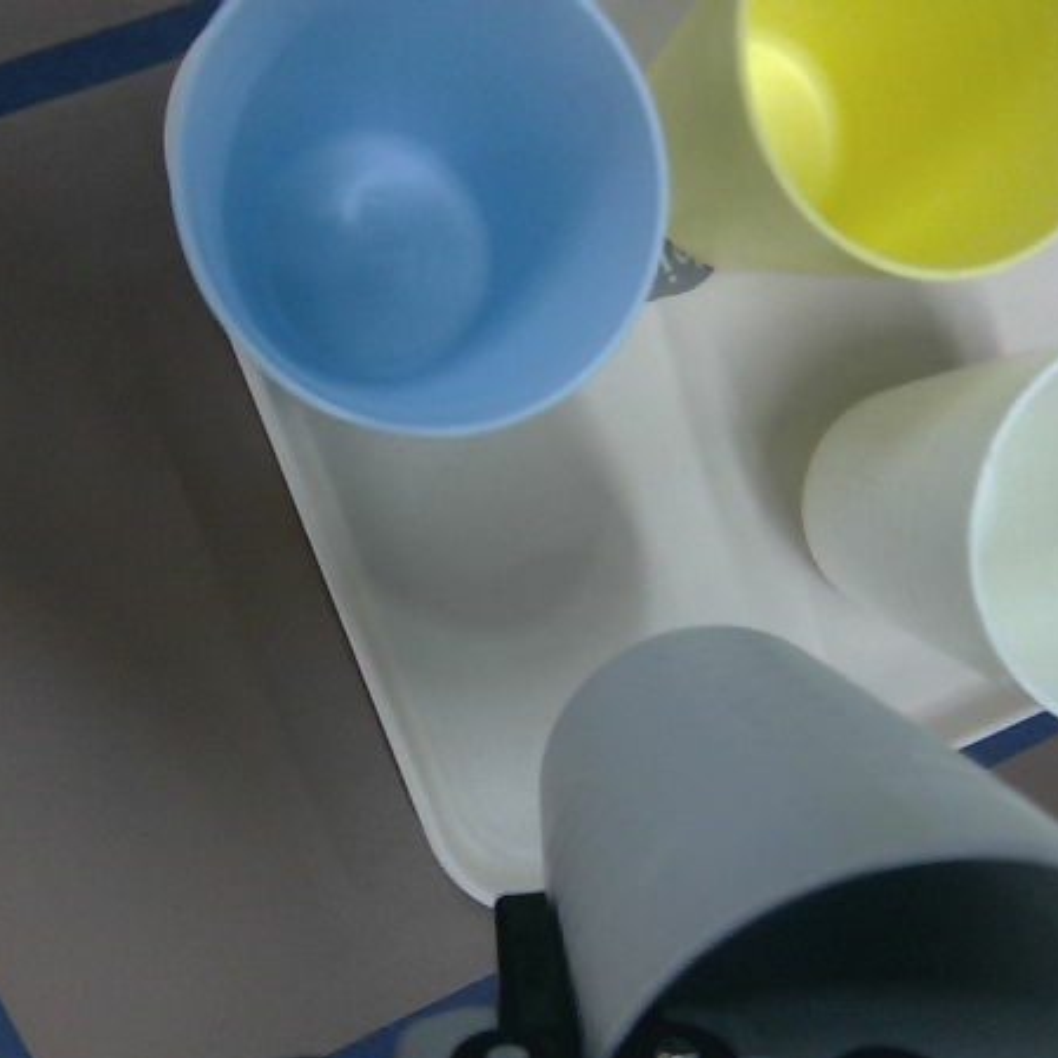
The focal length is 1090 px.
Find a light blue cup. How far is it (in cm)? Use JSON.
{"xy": [418, 187], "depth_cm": 23.9}
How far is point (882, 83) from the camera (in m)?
0.235
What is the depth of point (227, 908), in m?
0.258
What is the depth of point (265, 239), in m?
0.234
